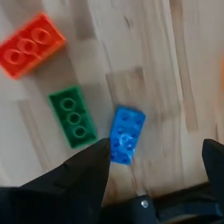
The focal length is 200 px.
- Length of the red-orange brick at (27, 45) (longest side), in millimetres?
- 64 millimetres
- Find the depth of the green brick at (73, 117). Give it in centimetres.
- 21.7 centimetres
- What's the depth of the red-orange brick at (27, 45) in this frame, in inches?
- 7.5 inches
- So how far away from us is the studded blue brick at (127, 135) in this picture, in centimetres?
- 23.5 centimetres
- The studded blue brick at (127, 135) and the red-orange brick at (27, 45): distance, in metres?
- 0.136 metres
